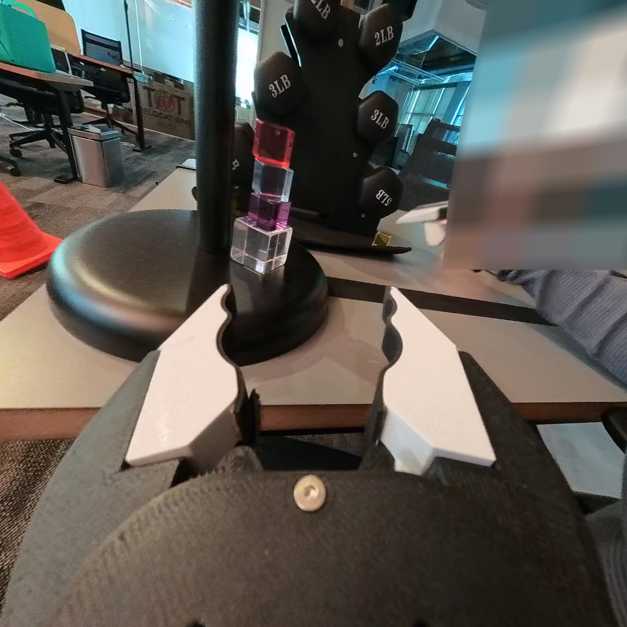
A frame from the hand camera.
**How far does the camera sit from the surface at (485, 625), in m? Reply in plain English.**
0.037 meters.

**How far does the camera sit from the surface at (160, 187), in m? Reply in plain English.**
0.458 meters.

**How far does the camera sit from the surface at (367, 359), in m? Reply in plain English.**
0.239 meters.

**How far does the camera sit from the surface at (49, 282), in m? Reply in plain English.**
0.187 meters.

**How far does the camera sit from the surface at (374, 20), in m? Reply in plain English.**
0.323 meters.

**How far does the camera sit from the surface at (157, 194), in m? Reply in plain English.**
0.429 meters.

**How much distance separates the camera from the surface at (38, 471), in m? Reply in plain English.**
Around 0.650 meters.

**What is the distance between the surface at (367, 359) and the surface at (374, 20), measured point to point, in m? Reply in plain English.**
Somewhere around 0.411 meters.

